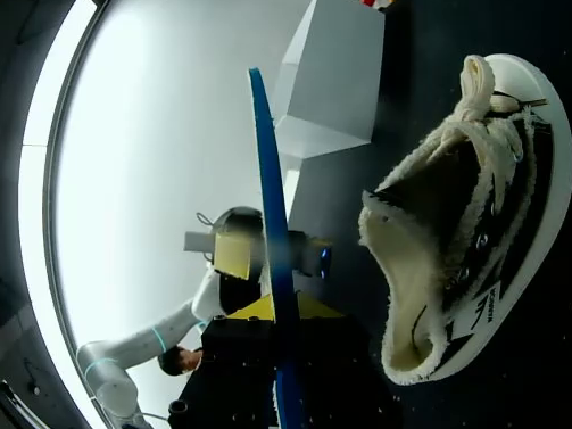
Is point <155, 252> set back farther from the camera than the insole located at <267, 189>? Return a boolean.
True

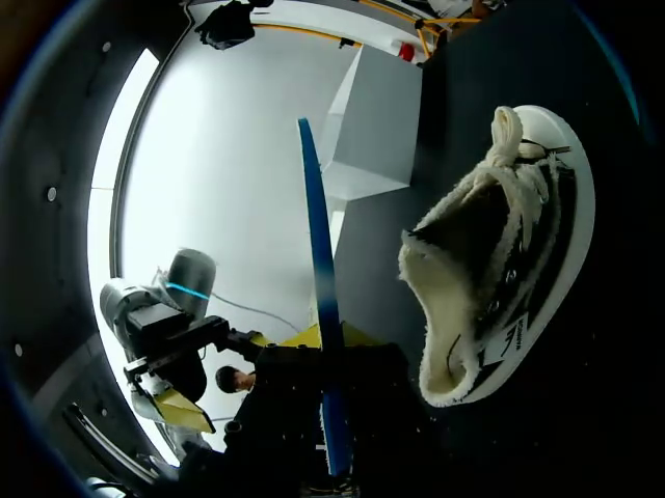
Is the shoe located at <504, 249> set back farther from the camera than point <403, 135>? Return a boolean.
False

